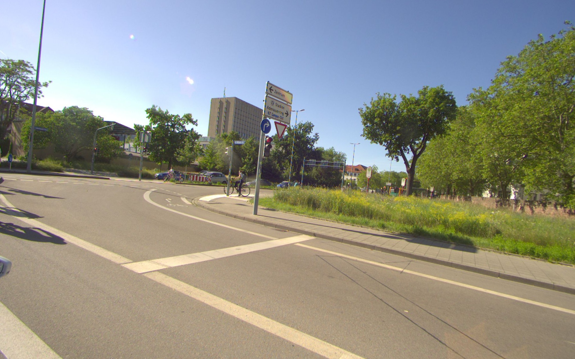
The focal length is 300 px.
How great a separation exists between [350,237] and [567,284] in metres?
5.23

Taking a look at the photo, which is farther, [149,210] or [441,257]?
[149,210]

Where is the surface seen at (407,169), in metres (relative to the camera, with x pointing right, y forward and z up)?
(10.68, 26.68, 1.53)

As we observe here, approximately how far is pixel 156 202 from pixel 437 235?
38.5 ft

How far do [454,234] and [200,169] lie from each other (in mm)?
68337

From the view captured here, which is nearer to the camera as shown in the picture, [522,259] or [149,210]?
[522,259]

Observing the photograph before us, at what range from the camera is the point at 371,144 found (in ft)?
93.6

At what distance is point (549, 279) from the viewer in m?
6.89

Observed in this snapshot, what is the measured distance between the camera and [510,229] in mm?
11312

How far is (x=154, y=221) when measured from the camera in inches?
342

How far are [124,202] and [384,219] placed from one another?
35.8 feet

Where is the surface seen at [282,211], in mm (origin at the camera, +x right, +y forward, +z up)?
(-296, 13898, -1104)

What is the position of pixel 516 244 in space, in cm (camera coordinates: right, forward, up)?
(745, 969, -180)

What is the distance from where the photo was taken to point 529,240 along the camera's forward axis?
10.5 m

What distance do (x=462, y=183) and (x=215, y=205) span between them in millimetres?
59707

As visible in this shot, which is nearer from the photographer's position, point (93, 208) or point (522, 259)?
point (522, 259)

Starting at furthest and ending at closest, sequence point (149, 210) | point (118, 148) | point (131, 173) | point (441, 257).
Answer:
point (118, 148) → point (131, 173) → point (149, 210) → point (441, 257)

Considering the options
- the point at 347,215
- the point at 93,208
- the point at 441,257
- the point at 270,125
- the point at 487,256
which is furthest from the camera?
the point at 347,215

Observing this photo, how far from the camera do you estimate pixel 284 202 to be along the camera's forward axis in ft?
53.0

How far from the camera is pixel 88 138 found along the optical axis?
38189mm

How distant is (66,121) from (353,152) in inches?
2259

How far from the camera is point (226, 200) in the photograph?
16.7 meters

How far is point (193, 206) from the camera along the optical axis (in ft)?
44.4
